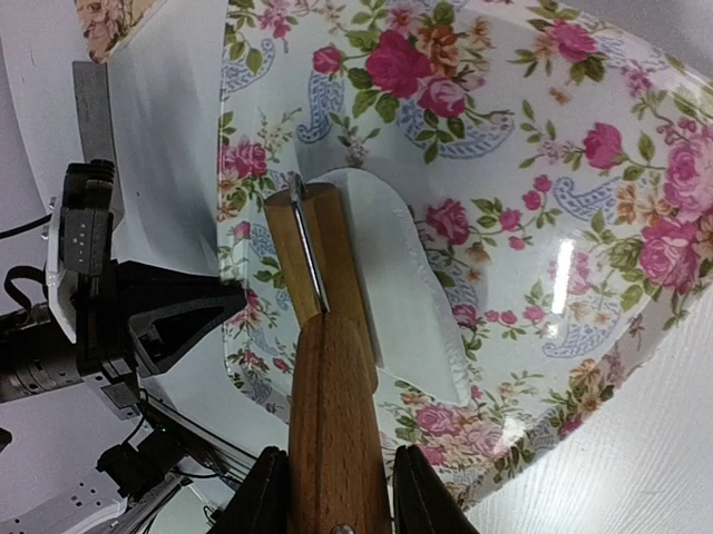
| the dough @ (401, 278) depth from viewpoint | 165 mm |
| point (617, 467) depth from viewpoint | 162 mm |
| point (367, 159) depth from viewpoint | 153 mm |
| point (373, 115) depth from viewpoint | 142 mm |
